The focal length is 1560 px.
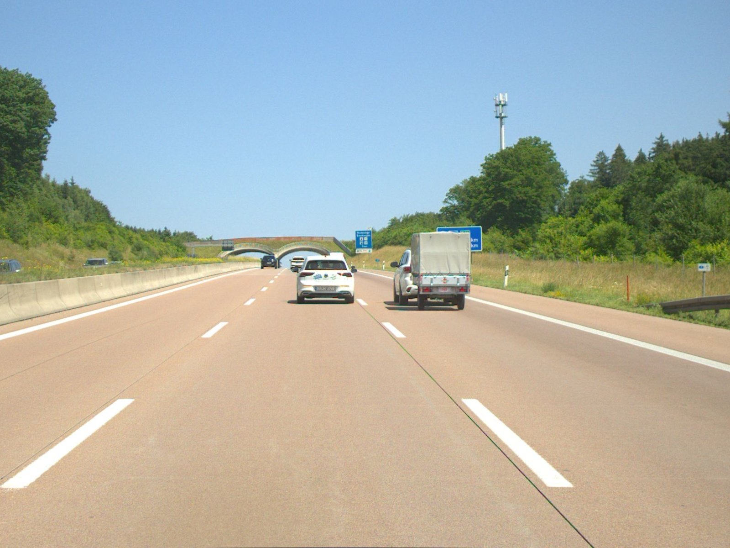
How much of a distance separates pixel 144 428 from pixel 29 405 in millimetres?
2194

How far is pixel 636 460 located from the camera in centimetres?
1145

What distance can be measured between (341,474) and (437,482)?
0.69 metres

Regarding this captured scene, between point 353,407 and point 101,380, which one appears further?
point 101,380

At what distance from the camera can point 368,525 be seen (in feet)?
28.6

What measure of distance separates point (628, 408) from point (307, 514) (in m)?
6.77

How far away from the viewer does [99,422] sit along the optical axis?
13630 mm

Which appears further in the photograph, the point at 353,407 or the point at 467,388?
the point at 467,388

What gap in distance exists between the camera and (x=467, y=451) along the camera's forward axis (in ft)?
38.9

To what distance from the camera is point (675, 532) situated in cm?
856

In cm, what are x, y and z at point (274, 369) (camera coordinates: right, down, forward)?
(-114, 120, 1977)

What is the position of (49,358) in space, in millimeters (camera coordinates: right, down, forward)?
(-4345, 1151, 21432)

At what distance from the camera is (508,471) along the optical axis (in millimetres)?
10813

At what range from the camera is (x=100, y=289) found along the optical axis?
45.8 metres

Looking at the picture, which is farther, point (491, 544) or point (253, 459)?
point (253, 459)

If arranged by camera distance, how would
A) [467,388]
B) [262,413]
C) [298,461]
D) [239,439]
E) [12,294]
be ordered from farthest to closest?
[12,294] → [467,388] → [262,413] → [239,439] → [298,461]

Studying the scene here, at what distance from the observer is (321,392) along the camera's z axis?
1657cm

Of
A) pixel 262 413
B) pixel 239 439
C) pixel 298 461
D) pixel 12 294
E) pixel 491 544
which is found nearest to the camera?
pixel 491 544

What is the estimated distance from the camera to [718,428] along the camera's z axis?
13454mm

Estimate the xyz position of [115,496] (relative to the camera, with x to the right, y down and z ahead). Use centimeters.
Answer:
(-153, 135, 956)

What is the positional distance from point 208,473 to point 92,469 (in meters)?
0.82

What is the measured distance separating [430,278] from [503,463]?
101 ft

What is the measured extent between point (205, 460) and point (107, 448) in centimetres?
98
